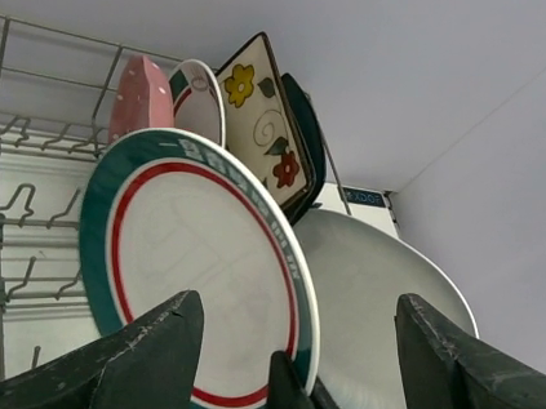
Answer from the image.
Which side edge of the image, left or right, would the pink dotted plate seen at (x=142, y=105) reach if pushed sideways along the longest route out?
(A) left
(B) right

B

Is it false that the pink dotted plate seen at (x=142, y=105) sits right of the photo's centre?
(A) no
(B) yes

B

